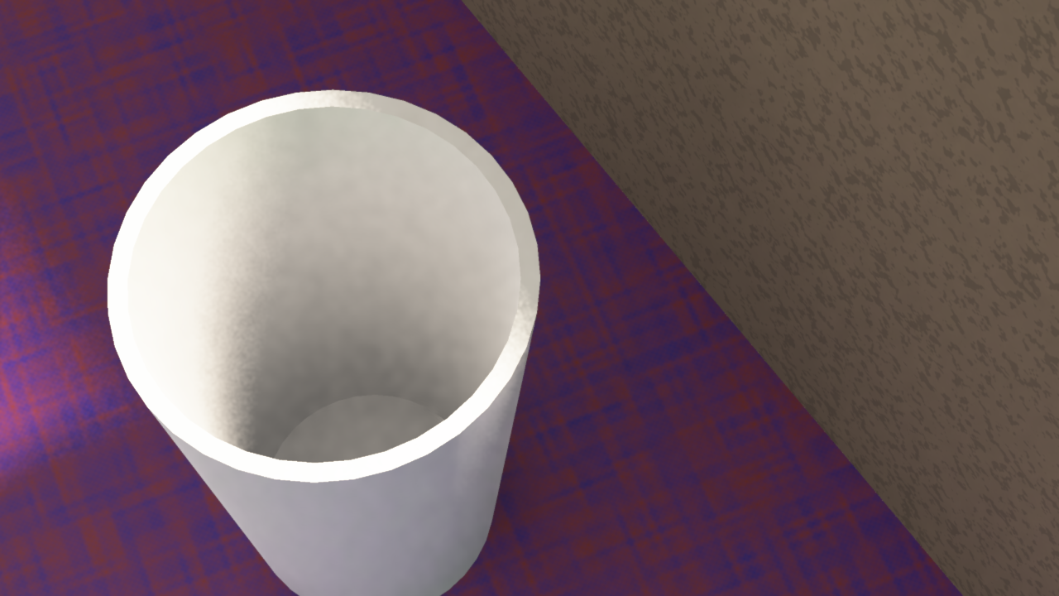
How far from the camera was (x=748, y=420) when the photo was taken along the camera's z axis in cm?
45.7

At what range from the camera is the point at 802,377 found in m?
0.449

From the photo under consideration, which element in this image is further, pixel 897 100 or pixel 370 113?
pixel 370 113

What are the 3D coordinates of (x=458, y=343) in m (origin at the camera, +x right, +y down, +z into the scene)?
(-0.013, 0.008, 0.422)

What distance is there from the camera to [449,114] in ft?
1.595

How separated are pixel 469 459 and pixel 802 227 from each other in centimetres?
7.6

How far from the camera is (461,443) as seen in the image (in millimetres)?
356

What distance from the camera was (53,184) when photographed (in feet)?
1.577

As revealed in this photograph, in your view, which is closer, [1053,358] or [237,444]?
[1053,358]

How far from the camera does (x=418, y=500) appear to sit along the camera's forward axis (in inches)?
14.59

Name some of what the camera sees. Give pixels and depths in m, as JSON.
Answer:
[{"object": "cup", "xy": [334, 333], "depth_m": 0.434}]

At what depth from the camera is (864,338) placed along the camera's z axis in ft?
1.343

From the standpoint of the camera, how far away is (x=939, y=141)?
1.112 feet

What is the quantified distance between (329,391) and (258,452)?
19mm

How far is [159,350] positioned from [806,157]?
10.9cm

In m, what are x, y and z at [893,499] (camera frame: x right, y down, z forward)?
(0.069, 0.038, 0.444)

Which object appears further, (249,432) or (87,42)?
(87,42)

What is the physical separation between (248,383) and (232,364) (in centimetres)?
1.0
